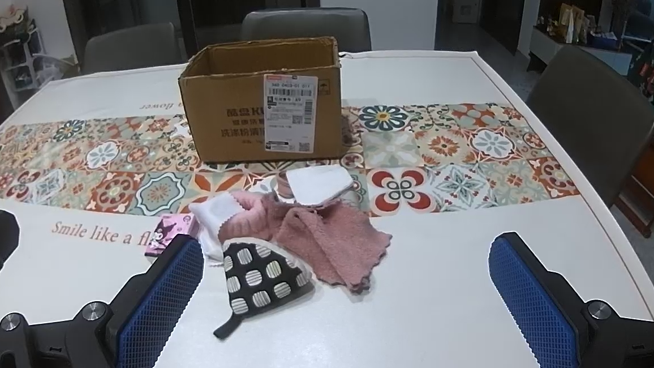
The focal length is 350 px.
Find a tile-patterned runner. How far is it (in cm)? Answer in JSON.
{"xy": [435, 155], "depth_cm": 54.3}
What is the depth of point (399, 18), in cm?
167.1
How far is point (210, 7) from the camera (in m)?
3.42
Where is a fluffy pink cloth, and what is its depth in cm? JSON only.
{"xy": [335, 238], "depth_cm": 37.5}
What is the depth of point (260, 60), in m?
0.59
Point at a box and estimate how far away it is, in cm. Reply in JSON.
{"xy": [231, 118], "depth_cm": 48.6}
